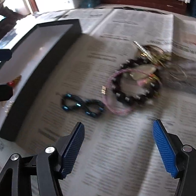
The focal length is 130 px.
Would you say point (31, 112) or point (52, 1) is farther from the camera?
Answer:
Point (52, 1)
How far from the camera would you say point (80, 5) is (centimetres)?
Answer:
About 150.7 cm
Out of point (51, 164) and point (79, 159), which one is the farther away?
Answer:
Point (79, 159)
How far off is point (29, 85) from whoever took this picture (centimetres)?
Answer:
About 20.2 cm
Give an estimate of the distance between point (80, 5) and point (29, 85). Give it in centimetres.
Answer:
About 183.4 cm
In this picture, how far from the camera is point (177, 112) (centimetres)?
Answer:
About 15.4 cm
